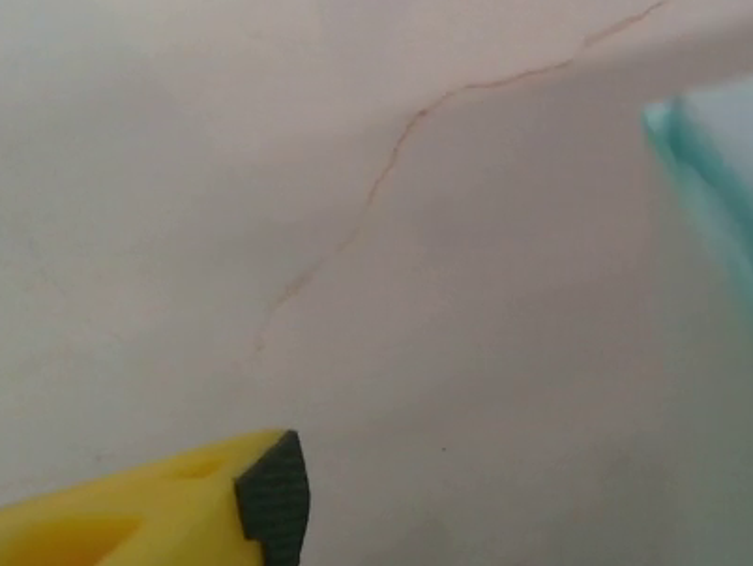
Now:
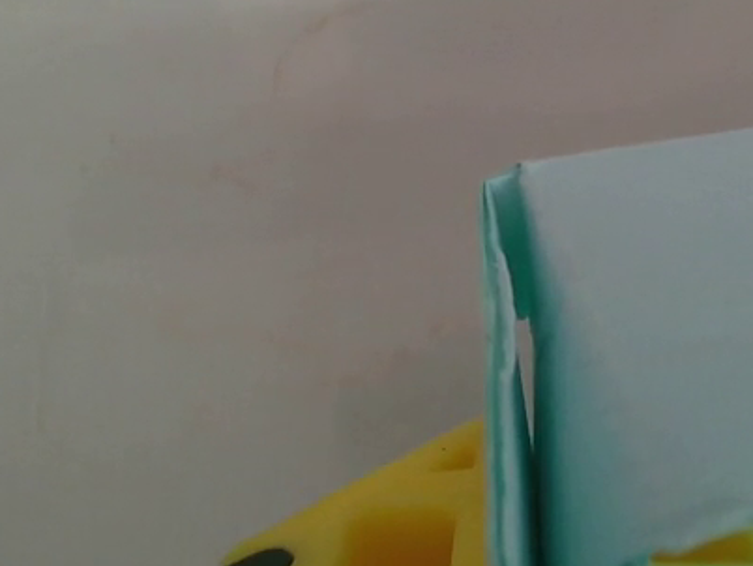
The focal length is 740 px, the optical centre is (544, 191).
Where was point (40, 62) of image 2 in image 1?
[16, 392]
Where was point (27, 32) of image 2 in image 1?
[3, 364]
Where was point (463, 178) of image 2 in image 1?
[459, 420]
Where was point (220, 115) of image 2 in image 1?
[194, 407]
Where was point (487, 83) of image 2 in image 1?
[469, 304]
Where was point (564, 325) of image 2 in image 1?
moved
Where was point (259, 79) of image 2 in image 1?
[231, 358]
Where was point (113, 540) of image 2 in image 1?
out of view
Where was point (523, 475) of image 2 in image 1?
on the gripper
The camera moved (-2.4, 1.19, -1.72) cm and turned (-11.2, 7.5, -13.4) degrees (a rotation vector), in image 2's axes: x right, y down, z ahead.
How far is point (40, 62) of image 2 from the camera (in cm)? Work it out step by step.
In image 1: (16, 392)
Lens distortion: too large to triangulate
Depth: about 15.2 cm
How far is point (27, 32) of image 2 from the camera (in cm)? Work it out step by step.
In image 1: (3, 364)
Lens distortion: too large to triangulate
Depth: about 15.4 cm
